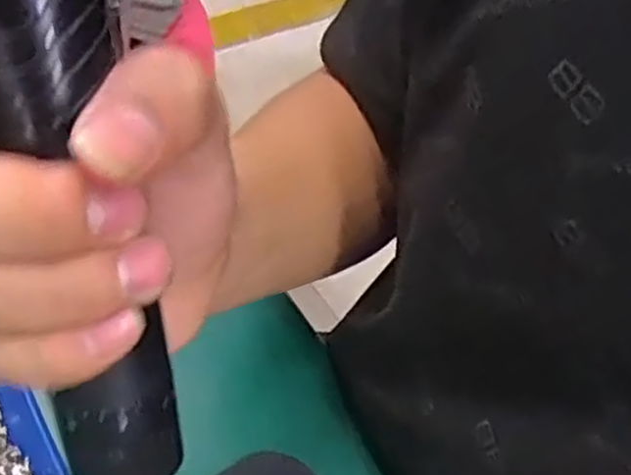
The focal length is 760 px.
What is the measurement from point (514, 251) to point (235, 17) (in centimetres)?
155.2

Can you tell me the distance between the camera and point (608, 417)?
234 millimetres

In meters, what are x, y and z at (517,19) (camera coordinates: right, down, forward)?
(0.057, -0.062, 0.241)

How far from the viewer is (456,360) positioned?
0.29 meters

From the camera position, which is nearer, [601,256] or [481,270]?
[601,256]

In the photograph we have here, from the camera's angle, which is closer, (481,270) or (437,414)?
(481,270)

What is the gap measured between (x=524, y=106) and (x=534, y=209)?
30 millimetres

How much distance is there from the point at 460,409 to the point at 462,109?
4.37 inches

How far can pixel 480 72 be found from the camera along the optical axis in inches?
10.08

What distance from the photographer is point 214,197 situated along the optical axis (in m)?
0.20

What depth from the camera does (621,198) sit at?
21.9 centimetres

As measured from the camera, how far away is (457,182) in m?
0.27

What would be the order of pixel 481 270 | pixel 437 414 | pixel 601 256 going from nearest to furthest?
pixel 601 256
pixel 481 270
pixel 437 414

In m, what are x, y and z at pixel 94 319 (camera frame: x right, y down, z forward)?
(-0.049, 0.018, 0.164)

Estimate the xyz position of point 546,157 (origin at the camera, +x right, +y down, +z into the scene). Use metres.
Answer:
(0.065, -0.022, 0.234)

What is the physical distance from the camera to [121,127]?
0.15 m

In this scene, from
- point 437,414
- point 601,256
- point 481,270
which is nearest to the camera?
point 601,256

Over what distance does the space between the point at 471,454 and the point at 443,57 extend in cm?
14.7

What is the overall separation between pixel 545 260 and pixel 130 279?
13.2 centimetres

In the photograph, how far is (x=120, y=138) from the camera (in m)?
0.15

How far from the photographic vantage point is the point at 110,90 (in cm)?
15.5
